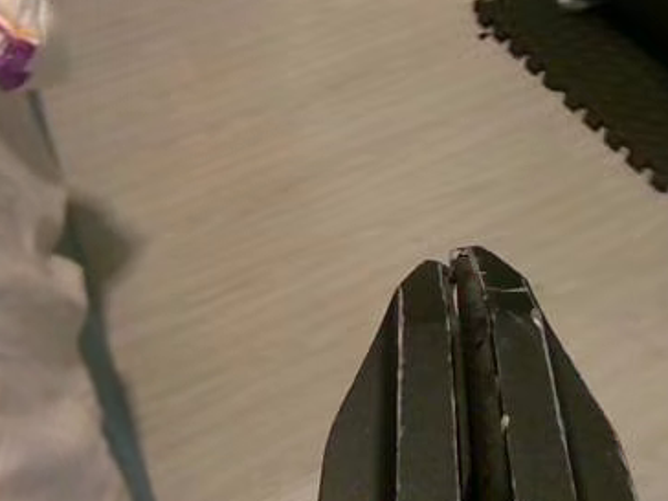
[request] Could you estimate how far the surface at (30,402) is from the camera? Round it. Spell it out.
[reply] Sixty-five centimetres
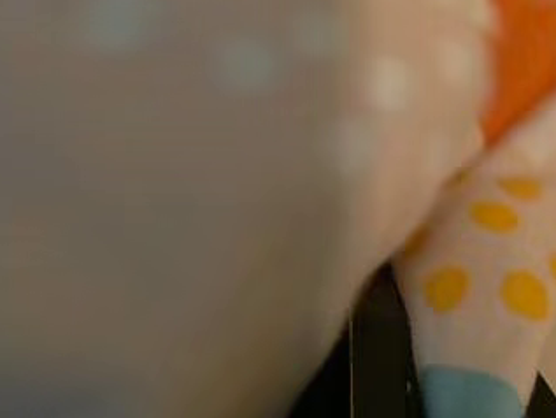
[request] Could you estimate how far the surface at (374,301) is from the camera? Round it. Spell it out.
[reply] Eight centimetres
